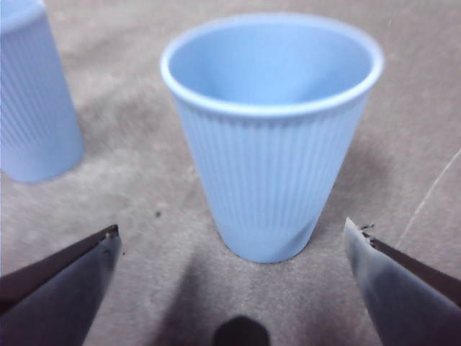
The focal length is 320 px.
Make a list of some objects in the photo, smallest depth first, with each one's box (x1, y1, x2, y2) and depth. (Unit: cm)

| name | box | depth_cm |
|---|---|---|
| light blue plastic cup | [161, 14, 383, 262] | 13.6 |
| light blue plastic cup | [0, 0, 84, 182] | 20.9 |

